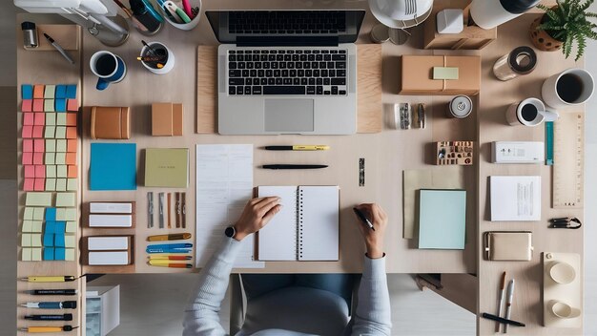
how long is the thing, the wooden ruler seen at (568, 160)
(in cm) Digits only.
22.4

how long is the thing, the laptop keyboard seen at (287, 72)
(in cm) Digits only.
27.5

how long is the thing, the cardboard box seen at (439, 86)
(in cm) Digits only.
18.2

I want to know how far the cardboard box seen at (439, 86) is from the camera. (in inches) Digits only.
37.7

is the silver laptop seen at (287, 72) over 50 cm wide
No

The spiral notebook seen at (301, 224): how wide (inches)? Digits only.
9.2

